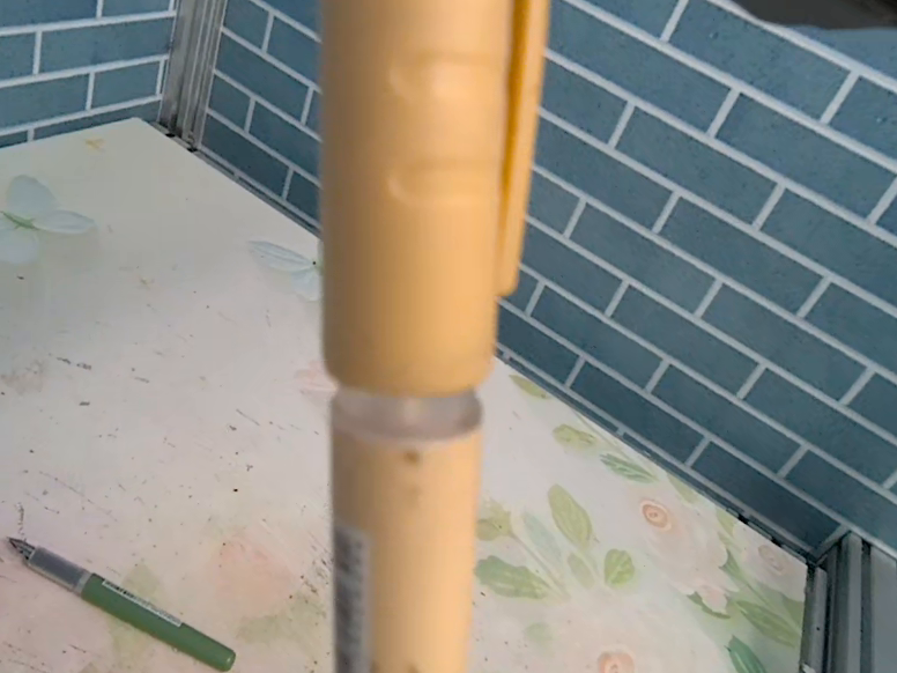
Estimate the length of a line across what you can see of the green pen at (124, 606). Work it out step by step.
Actual size ≈ 12.5 cm
Edges: (8, 541), (231, 666)
Size in the image = √((231 - 8)² + (666 - 541)²) = 256 px
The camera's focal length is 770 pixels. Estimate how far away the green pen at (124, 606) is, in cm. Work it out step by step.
Depth = focal length · actual size / size in the image = 770 · 12.5 / 256 = 37.6 cm
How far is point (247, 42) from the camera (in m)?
0.76
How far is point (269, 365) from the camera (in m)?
0.56
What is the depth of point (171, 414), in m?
0.49
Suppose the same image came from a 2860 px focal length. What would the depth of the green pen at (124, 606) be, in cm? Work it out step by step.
Depth = focal length · actual size / size in the image = 2860 · 12.5 / 256 = 139.6 cm
